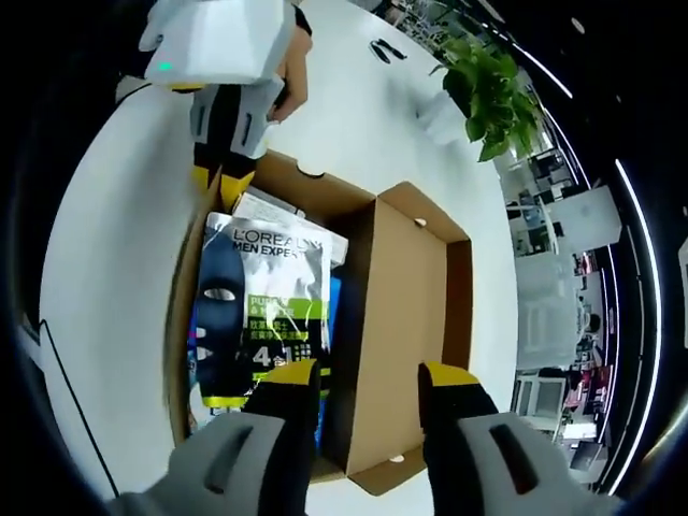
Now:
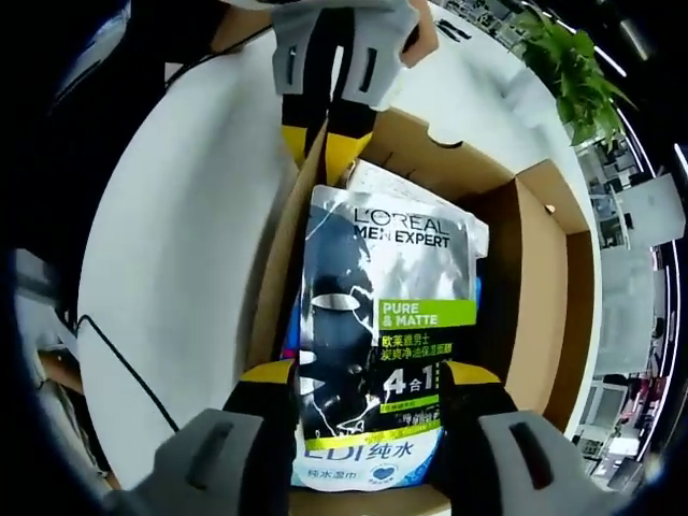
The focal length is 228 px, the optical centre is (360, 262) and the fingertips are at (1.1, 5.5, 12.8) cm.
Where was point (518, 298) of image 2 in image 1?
[365, 298]
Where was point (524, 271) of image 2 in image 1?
[373, 275]
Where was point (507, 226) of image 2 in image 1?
[364, 239]
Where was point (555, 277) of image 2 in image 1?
[425, 281]
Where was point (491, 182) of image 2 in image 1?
[355, 203]
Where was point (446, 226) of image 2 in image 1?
[303, 242]
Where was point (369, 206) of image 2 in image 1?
[245, 228]
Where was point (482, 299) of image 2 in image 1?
[340, 298]
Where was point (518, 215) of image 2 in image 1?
[372, 230]
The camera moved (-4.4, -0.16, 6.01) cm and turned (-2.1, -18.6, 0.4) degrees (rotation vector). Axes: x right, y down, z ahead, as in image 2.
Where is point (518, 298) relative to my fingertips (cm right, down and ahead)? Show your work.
Match in image 1: (365, 298)
Lens distortion: too large to triangulate
Depth ~ 13.4 cm
Right of the camera ~ 11.5 cm
Down from the camera ~ 2.6 cm
Offset = (right, down, depth) - fingertips = (11.5, 2.6, 13.4) - (1.1, 5.5, 12.8) = (10.4, -2.9, 0.6) cm
Would the fingertips close on that exact spot? no
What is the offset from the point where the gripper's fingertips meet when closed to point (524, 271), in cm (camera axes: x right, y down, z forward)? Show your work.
Match in image 1: (373, 275)
Lens distortion: too large to triangulate
Depth ~ 13.8 cm
Right of the camera ~ 12.3 cm
Down from the camera ~ 0.7 cm
Offset = (right, down, depth) - fingertips = (12.3, 0.7, 13.8) - (1.1, 5.5, 12.8) = (11.2, -4.8, 1.0) cm
Would the fingertips close on that exact spot? no
